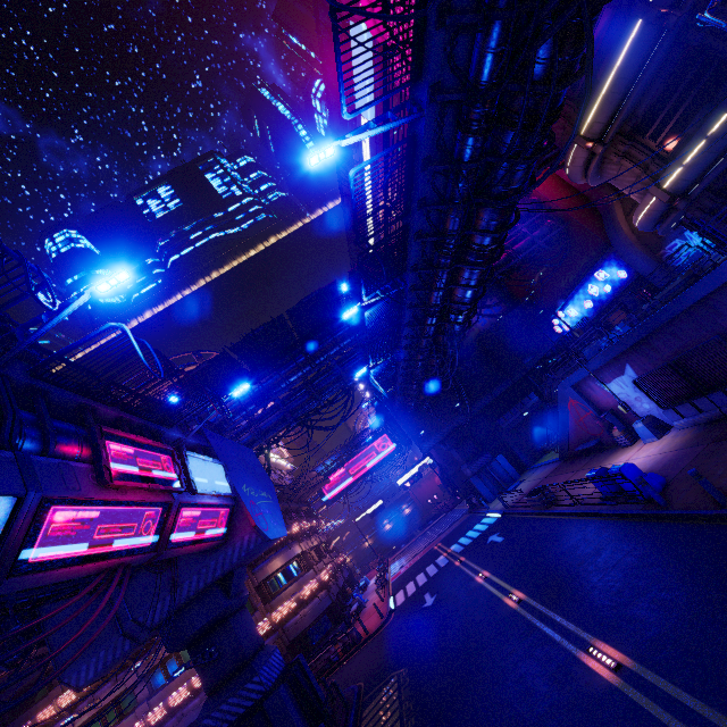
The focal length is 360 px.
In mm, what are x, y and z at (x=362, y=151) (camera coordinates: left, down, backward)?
(77, -28667, -49188)

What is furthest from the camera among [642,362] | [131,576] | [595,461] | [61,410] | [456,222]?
[595,461]

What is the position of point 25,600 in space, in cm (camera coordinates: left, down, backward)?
(994, 696, -1069)

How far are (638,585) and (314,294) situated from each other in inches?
842

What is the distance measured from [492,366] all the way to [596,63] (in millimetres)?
26652

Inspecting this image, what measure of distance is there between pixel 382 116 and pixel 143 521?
12.6 meters

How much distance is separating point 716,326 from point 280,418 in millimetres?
23710

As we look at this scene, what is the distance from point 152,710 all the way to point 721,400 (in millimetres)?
38877

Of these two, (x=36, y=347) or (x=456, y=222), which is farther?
(x=456, y=222)

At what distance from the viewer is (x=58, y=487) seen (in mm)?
7414

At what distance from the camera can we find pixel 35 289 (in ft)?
23.4

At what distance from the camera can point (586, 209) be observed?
31.2 m

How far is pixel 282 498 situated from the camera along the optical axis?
37094mm

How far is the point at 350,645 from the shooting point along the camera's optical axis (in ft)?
77.4

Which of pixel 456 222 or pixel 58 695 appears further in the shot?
pixel 58 695

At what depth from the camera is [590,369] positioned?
778 inches

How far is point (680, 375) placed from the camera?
49.7ft

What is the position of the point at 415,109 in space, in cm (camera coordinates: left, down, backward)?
(-132, -648, -927)

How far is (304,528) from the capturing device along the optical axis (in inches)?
1410

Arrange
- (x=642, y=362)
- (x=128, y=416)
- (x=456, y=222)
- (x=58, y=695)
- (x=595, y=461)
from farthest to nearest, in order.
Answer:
(x=58, y=695) > (x=595, y=461) > (x=642, y=362) > (x=456, y=222) > (x=128, y=416)

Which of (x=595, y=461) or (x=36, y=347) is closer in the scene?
(x=36, y=347)

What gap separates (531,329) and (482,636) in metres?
33.2

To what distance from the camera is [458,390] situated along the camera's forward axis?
39.4 m
